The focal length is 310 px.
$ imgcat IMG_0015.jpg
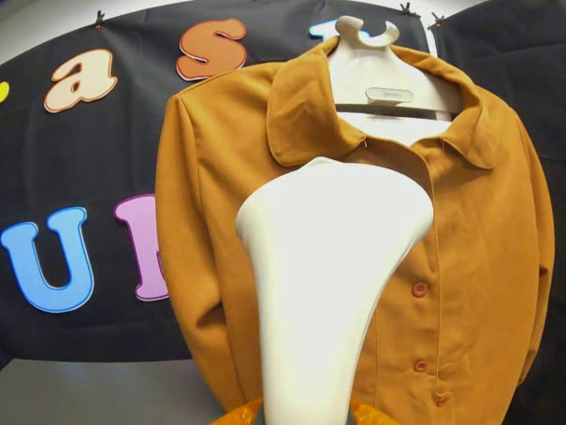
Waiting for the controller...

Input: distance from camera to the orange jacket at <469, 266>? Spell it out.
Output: Twenty-four centimetres.
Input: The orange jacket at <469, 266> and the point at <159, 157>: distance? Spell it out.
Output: Thirty centimetres.
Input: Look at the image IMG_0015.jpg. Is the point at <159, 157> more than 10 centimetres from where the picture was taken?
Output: Yes.
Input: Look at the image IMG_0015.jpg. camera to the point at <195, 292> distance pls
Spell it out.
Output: Twenty-four centimetres.
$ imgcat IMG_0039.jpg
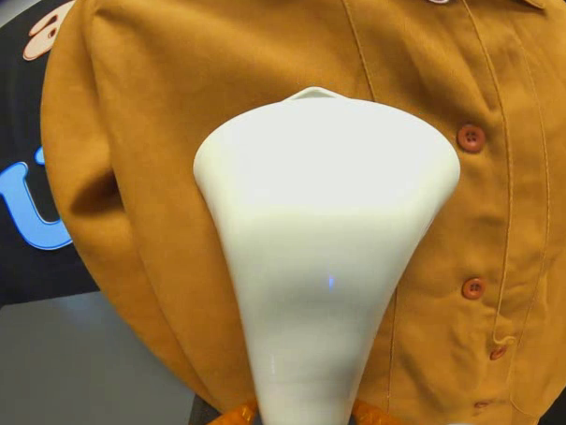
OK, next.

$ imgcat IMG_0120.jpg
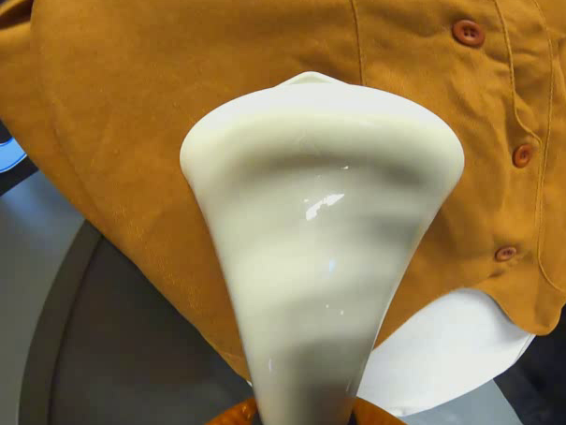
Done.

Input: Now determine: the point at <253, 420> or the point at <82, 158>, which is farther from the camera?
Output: The point at <82, 158>.
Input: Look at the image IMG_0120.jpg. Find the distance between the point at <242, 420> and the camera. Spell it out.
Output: Nine centimetres.
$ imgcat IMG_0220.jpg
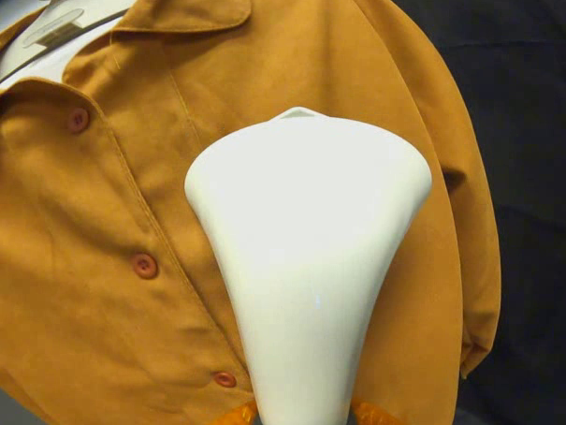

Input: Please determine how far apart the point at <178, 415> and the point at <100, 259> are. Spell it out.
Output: Fourteen centimetres.
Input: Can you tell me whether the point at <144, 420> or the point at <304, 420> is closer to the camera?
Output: The point at <304, 420>.
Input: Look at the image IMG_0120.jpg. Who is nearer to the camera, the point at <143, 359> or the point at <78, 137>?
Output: The point at <78, 137>.
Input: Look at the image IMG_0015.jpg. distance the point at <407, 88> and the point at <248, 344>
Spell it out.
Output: Thirty-one centimetres.
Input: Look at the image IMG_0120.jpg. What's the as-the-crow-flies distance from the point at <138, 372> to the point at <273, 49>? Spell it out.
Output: Twenty centimetres.
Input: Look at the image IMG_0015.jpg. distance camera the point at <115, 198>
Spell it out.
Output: Seventy centimetres.
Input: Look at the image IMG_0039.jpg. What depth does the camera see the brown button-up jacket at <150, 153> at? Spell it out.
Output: Fourteen centimetres.
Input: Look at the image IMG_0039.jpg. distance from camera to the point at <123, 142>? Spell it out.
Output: Fourteen centimetres.
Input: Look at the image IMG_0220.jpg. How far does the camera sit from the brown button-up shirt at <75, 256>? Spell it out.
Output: Fifteen centimetres.
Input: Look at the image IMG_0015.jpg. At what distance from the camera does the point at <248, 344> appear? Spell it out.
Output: Twenty-three centimetres.
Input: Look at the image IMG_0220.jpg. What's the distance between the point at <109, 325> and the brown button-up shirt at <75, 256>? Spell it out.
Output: Five centimetres.
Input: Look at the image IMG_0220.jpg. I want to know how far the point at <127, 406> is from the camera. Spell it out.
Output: Sixteen centimetres.
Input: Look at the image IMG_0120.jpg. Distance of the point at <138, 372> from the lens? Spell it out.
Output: Fourteen centimetres.
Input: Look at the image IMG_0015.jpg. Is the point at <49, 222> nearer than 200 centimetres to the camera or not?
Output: Yes.
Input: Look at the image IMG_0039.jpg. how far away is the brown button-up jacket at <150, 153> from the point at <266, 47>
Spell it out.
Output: Eight centimetres.
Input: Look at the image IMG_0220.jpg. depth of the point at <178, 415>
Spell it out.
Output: Seventeen centimetres.
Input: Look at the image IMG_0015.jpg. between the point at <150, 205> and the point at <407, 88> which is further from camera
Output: The point at <150, 205>.
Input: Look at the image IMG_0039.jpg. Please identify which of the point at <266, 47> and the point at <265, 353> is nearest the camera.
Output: The point at <265, 353>.
